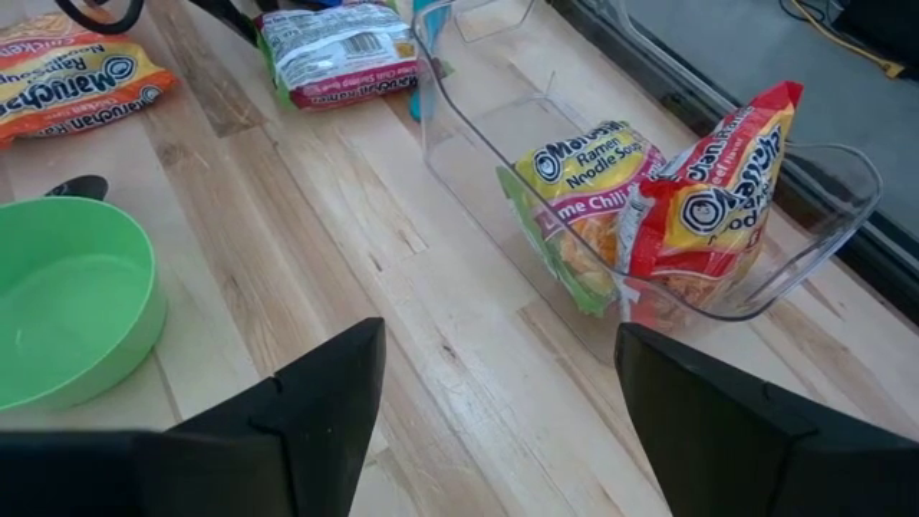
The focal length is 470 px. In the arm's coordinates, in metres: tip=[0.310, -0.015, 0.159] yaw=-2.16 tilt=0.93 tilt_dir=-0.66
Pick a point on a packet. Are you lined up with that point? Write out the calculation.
Packet: pixel (81, 78)
Spot straight below the gripper: (449, 464)
Gap right in the picture ~ -0.272 m
Gap up in the picture ~ 0.244 m
Picture right, in the arm's axes = (cos(yaw), sin(yaw)) = (cos(-2.16), sin(-2.16)) = (-0.556, -0.831)
Picture up, in the arm's axes = (-sin(yaw), cos(yaw)) = (0.831, -0.556)
Move = gap right * picture right + gap up * picture up = -0.272 * (-0.556, -0.831) + 0.244 * (0.831, -0.556) = (0.354, 0.090) m
New position = tip + move = (0.310, -0.015) + (0.354, 0.090) = (0.664, 0.075) m
Distance to move = sqrt(0.354**2 + 0.090**2) = 0.365 m
Lined up (within 0.02 m)? 0.365 >= 0.02, so no
